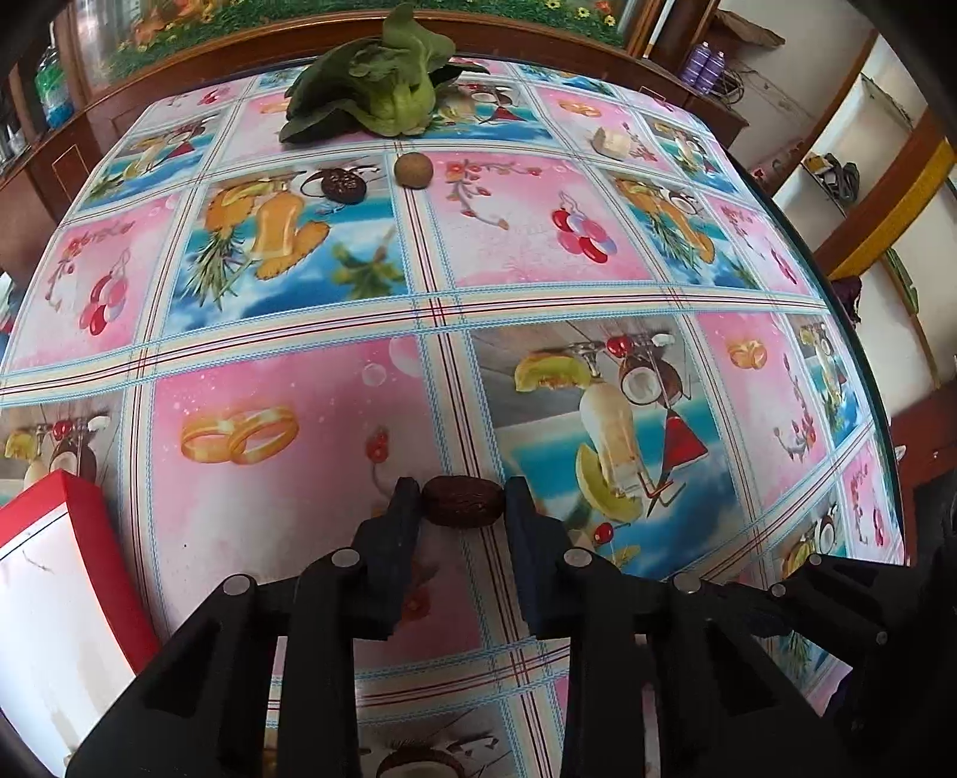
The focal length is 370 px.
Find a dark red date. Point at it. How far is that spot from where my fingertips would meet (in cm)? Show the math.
Where the fingertips would meet: pixel (460, 489), depth ~ 13.1 cm
Dark red date: pixel (462, 501), depth ~ 11.6 cm
Forward = object depth - fingertip depth = 11.6 - 13.1 = -1.5 cm
Right of the fingertips ~ 0.1 cm
Down from the fingertips ~ 0.0 cm
Distance = sqrt(forward**2 + right**2 + down**2) = sqrt((-1.5)**2 + 0.1**2 + 0.0**2) = 1.5 cm
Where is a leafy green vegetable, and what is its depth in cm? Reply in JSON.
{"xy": [374, 90], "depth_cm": 17.4}
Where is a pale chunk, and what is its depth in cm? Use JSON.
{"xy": [612, 142], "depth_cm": 24.2}
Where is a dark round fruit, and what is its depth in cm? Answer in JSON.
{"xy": [343, 184], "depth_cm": 16.8}
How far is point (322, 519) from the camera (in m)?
0.118
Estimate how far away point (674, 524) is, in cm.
13.8
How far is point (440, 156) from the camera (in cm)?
21.2
